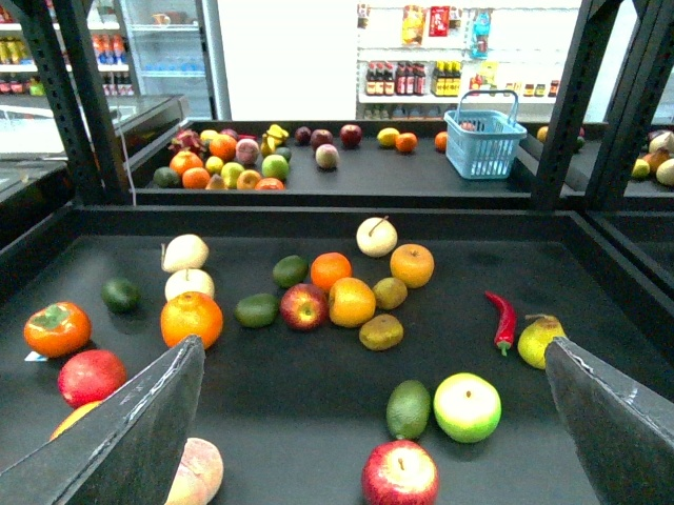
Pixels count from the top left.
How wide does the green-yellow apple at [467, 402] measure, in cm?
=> 8.2 cm
